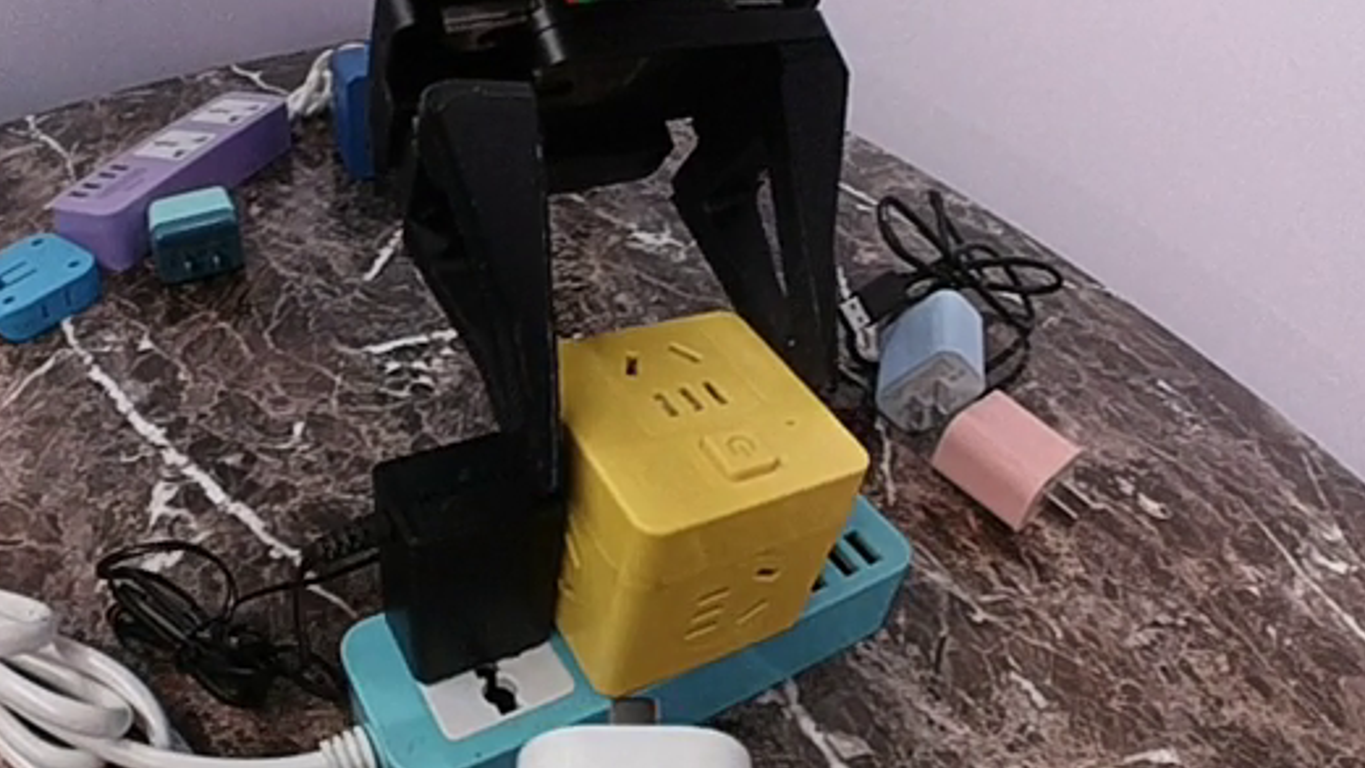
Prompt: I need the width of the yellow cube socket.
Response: around 6 centimeters

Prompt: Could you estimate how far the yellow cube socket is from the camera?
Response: around 18 centimeters

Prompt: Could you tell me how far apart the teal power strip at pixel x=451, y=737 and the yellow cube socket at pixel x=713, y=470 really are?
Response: around 8 centimeters

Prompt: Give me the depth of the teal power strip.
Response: around 19 centimeters

